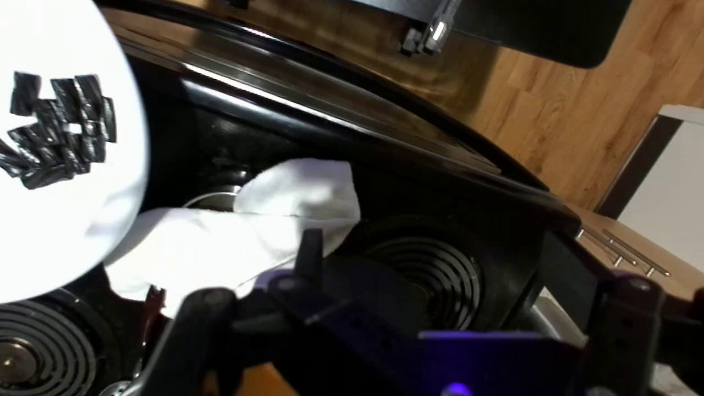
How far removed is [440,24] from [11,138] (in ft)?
1.345

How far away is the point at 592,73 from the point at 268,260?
147.4 cm

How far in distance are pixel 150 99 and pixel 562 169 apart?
1545mm

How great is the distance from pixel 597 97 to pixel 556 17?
1.237 m

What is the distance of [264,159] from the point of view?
428mm

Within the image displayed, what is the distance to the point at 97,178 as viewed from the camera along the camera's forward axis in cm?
36.5

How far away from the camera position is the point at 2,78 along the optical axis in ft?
1.147

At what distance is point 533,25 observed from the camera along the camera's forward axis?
0.434m

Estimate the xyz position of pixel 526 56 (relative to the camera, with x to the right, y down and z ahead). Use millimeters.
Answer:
(584, -487, 1371)

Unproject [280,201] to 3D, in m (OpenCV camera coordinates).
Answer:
(-0.073, 0.002, 0.396)

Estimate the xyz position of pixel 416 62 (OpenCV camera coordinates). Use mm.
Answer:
(205, -453, 1338)

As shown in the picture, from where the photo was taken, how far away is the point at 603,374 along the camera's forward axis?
2.89 inches

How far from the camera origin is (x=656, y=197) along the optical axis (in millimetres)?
1471

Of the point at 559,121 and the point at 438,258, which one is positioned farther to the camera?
the point at 559,121

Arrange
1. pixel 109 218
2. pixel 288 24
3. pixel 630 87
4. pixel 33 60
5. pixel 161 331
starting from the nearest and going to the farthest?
1. pixel 109 218
2. pixel 33 60
3. pixel 161 331
4. pixel 288 24
5. pixel 630 87

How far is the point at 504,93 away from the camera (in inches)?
55.65

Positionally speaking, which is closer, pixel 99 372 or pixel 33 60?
pixel 33 60

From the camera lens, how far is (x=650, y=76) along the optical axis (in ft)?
4.771

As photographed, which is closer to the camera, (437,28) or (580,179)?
(437,28)

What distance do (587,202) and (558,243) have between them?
1734 mm

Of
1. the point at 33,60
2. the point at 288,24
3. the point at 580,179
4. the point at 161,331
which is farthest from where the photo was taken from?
the point at 580,179

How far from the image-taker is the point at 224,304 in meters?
0.105

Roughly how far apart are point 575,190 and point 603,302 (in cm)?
172.1
